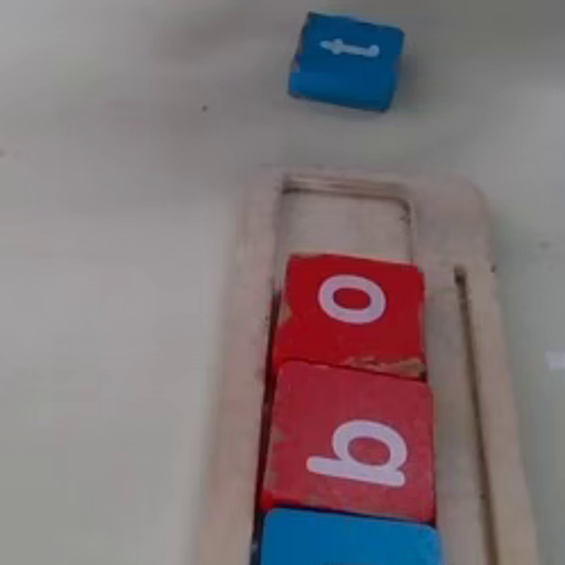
- How much is the width of the red block at pixel [348, 450]? Measure in centimeters. Number only.
= 3.1
- Camera distance of the red block at pixel [348, 450]? Measure in centimeters. Number only.
= 16.4
